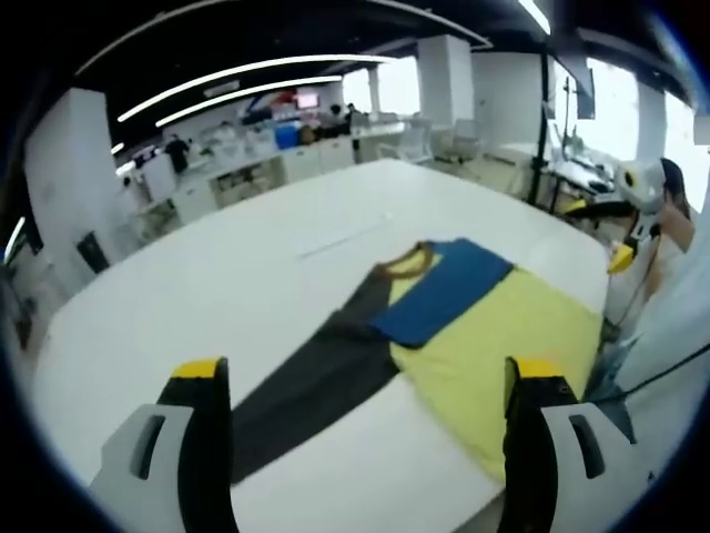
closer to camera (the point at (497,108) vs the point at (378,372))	The point at (378,372)
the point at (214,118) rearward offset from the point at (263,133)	342 centimeters
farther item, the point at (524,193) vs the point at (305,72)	The point at (305,72)
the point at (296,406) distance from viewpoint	26 centimeters
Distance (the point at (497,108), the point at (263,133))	434 centimeters
